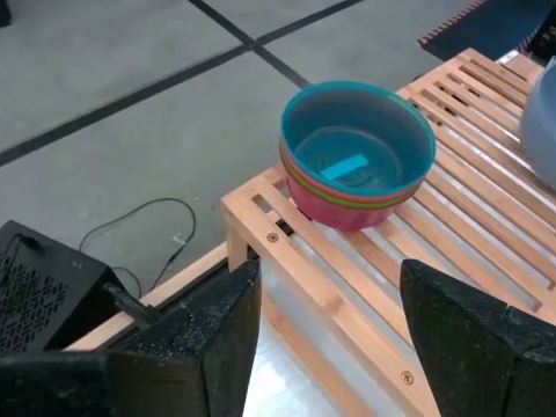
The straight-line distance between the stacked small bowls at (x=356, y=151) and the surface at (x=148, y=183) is 1.374 m.
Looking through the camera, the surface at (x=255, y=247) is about 0.320 m away.
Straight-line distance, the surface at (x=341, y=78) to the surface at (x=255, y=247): 1.924 m.
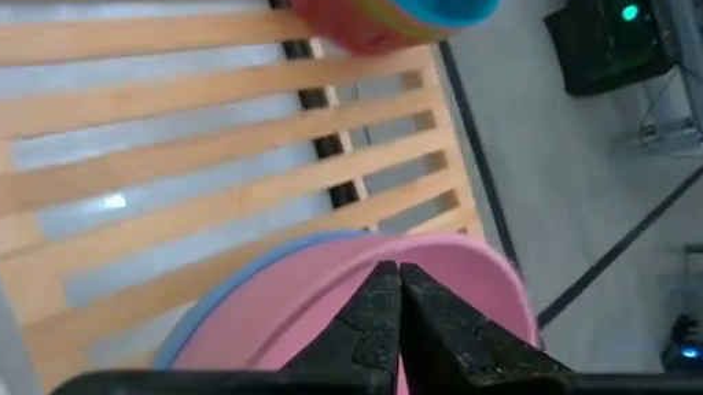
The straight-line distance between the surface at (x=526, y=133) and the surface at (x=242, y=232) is 2.179 m.
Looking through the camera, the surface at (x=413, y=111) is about 0.284 m away.
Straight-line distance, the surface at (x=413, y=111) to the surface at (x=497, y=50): 2.062 m.
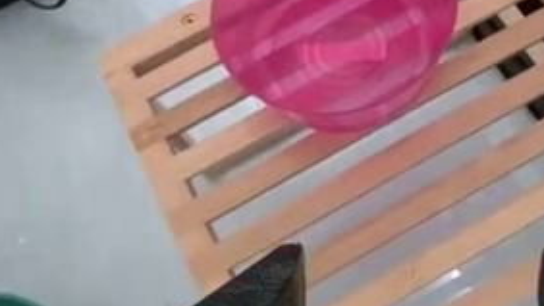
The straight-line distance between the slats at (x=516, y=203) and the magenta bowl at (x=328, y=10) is 0.148 m.
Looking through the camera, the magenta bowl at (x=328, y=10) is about 0.351 m away.
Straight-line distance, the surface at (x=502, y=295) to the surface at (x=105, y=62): 0.251 m.
